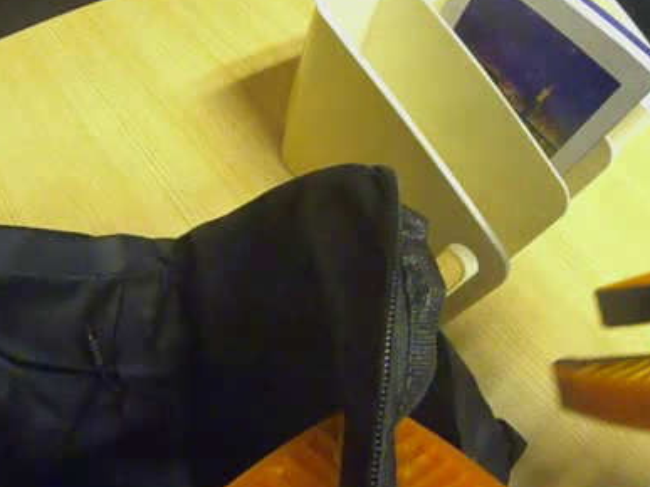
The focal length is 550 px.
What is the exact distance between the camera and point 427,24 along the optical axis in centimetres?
35.9

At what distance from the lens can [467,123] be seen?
1.264ft

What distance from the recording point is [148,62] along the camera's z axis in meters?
0.49

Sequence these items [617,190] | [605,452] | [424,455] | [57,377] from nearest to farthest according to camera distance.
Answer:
[424,455], [57,377], [605,452], [617,190]

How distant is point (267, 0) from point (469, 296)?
17.93 inches

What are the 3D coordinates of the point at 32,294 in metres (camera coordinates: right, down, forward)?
(-0.190, 0.040, 0.312)

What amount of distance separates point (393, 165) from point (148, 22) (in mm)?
367

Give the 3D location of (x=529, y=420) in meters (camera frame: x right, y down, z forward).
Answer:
(0.174, 0.176, 0.417)

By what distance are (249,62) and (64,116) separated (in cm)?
19.8

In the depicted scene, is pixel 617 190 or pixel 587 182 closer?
pixel 587 182

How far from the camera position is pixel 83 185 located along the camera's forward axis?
42.1 centimetres

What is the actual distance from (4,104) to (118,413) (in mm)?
347

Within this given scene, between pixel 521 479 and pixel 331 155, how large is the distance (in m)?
0.34

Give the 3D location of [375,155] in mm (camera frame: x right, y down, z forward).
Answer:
(33, -67, 352)

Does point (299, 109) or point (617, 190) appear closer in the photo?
point (299, 109)

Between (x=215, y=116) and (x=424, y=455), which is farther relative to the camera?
(x=215, y=116)

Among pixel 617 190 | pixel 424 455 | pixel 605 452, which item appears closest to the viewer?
pixel 424 455

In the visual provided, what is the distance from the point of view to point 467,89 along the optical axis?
0.37 m

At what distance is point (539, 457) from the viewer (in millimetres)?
401

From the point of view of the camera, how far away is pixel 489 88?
35.4 cm

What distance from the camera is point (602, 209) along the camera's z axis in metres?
0.56

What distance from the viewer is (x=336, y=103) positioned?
356mm

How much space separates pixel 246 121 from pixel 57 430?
13.45 inches
